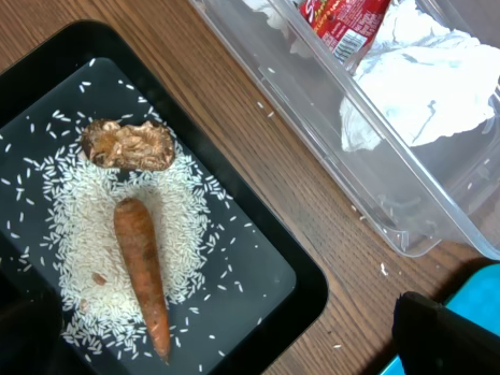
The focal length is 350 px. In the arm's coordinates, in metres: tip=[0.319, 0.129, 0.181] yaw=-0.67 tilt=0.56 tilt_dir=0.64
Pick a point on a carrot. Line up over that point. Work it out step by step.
Carrot: at (133, 225)
Going straight down, the gripper lands at: (189, 245)
Offset right in the picture: about -0.041 m
Offset up in the picture: about 0.016 m
Picture right, in the arm's axes = (cos(yaw), sin(yaw)) = (cos(-0.67), sin(-0.67)) = (0.784, -0.621)
Picture up, in the arm's axes = (-sin(yaw), cos(yaw)) = (0.621, 0.784)
Move = offset right * picture right + offset up * picture up = -0.041 * (0.784, -0.621) + 0.016 * (0.621, 0.784) = (-0.022, 0.038) m
Target = tip + move = (0.319, 0.129) + (-0.022, 0.038) = (0.297, 0.167) m
Length of the move = sqrt((-0.022)^2 + 0.038^2) = 0.044 m
Lined up before moving (within 0.02 m)? 0.044 >= 0.02, so no
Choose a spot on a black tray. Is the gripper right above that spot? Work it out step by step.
Black tray: at (30, 90)
Going straight down, the gripper lands at: (189, 245)
Offset right in the picture: about -0.121 m
Offset up in the picture: about 0.114 m
Picture right, in the arm's axes = (cos(yaw), sin(yaw)) = (cos(-0.67), sin(-0.67)) = (0.784, -0.621)
Picture up, in the arm's axes = (-sin(yaw), cos(yaw)) = (0.621, 0.784)
Move = offset right * picture right + offset up * picture up = -0.121 * (0.784, -0.621) + 0.114 * (0.621, 0.784) = (-0.024, 0.165) m
Target = tip + move = (0.319, 0.129) + (-0.024, 0.165) = (0.295, 0.294) m
Length of the move = sqrt((-0.024)^2 + 0.165^2) = 0.167 m
Lined up (within 0.02 m)? 0.167 >= 0.02, so no
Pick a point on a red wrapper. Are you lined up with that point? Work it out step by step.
Red wrapper: at (343, 11)
Going straight down, the gripper lands at: (189, 245)
Offset right in the picture: about 0.118 m
Offset up in the picture: about 0.191 m
Picture right, in the arm's axes = (cos(yaw), sin(yaw)) = (cos(-0.67), sin(-0.67)) = (0.784, -0.621)
Picture up, in the arm's axes = (-sin(yaw), cos(yaw)) = (0.621, 0.784)
Move = offset right * picture right + offset up * picture up = 0.118 * (0.784, -0.621) + 0.191 * (0.621, 0.784) = (0.211, 0.076) m
Target = tip + move = (0.319, 0.129) + (0.211, 0.076) = (0.530, 0.205) m
Length of the move = sqrt(0.211^2 + 0.076^2) = 0.224 m
Lined up (within 0.02 m)? 0.224 >= 0.02, so no
